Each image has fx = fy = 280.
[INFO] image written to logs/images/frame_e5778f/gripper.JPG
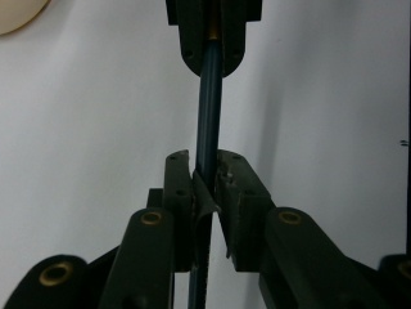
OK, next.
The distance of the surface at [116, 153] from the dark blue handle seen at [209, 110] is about 10.0 centimetres.
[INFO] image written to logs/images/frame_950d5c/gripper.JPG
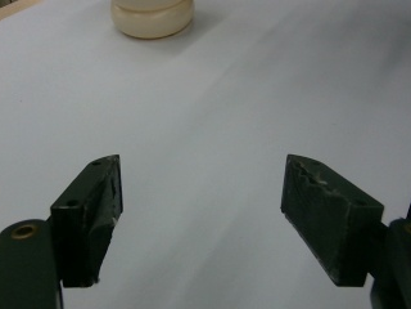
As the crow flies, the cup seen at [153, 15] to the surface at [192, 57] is 6.1 centimetres.
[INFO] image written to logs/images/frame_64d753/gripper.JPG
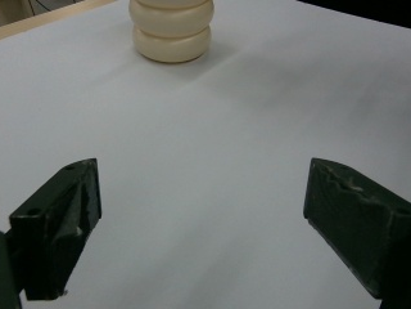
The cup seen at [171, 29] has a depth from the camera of 30.8 centimetres.
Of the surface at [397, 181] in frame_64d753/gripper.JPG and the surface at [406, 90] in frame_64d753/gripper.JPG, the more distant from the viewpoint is the surface at [406, 90] in frame_64d753/gripper.JPG.
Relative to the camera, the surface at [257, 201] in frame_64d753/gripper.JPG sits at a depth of 22.1 centimetres.
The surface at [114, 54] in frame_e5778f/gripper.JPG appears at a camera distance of 20.1 centimetres.
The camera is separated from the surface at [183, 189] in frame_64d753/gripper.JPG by 22.1 centimetres.
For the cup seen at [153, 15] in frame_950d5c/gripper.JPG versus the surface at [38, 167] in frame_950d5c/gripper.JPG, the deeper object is the cup seen at [153, 15] in frame_950d5c/gripper.JPG.
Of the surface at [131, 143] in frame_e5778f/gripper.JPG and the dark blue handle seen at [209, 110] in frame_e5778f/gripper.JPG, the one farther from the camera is the surface at [131, 143] in frame_e5778f/gripper.JPG.
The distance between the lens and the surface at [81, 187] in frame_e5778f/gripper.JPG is 16.8 centimetres.
